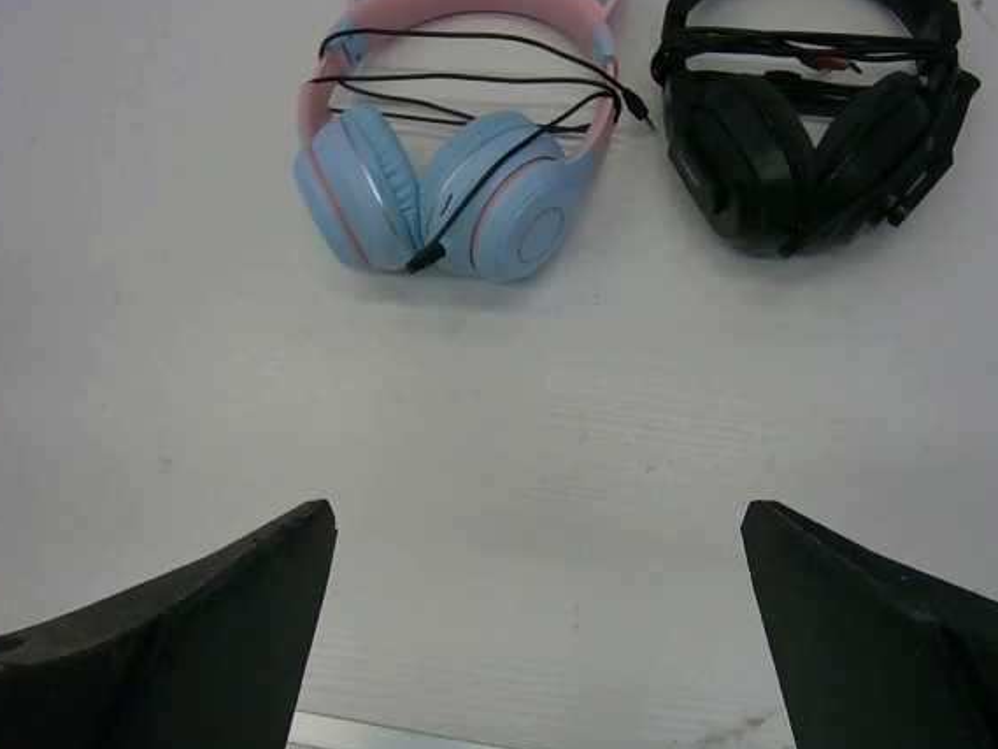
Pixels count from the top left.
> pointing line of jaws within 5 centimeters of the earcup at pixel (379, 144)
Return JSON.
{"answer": false}
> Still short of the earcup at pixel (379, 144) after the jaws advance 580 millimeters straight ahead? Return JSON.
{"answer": false}
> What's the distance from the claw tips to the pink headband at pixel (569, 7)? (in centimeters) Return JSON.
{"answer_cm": 36.3}
